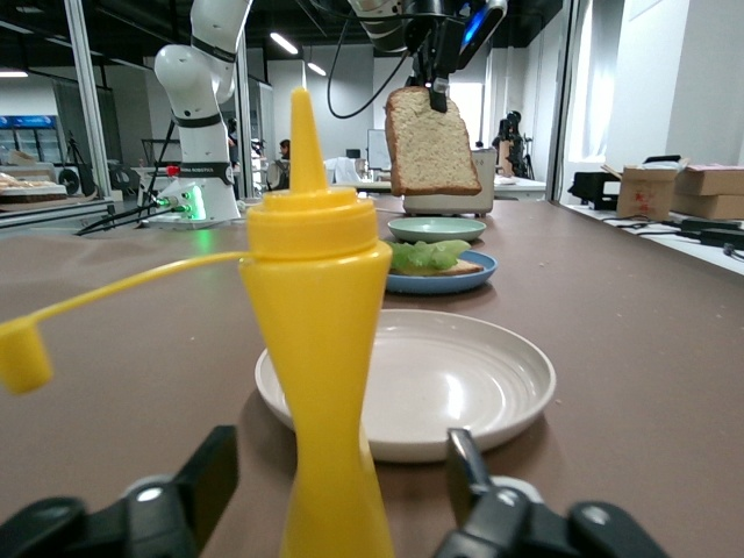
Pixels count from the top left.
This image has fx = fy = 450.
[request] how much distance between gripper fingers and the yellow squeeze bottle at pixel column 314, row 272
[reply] 8.8 centimetres
